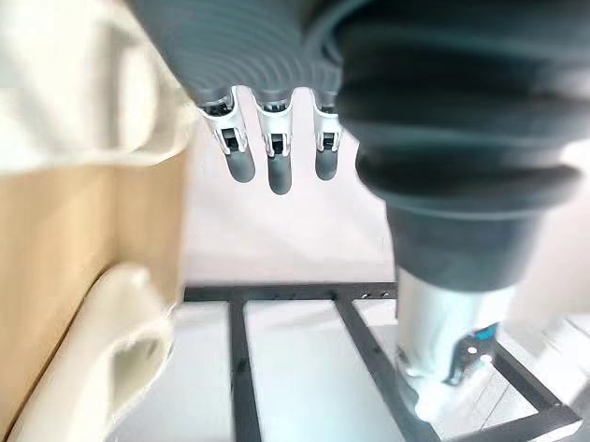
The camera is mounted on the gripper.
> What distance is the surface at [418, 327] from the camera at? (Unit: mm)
72 mm from the camera.
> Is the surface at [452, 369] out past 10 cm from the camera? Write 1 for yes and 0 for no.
0
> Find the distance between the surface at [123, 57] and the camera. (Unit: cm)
Depth: 18.0 cm.
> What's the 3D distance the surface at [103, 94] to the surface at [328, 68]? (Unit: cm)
Straight line: 18.7 cm.
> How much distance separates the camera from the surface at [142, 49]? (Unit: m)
Roughly 0.189 m from the viewpoint.
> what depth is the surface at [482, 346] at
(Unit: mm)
The surface at [482, 346] sits about 67 mm away.
